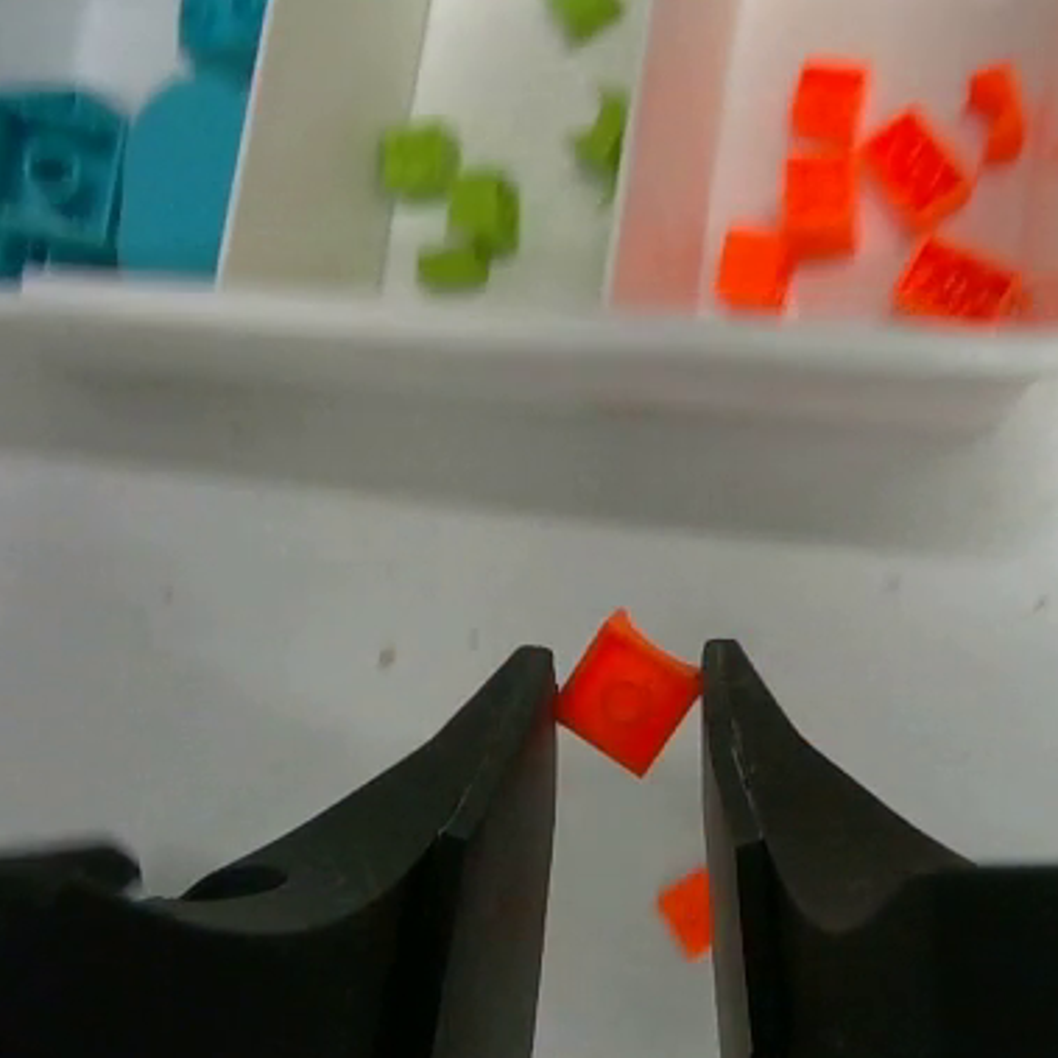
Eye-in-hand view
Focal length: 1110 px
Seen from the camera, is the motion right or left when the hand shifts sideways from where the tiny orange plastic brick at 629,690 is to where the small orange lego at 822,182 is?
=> Right.
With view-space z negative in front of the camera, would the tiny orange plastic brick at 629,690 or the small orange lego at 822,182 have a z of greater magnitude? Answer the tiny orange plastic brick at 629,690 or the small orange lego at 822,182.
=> The small orange lego.
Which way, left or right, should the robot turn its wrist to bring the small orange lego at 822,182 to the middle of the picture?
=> Right.
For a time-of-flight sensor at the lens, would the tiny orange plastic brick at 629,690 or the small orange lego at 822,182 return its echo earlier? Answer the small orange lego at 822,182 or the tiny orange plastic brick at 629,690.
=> The tiny orange plastic brick.
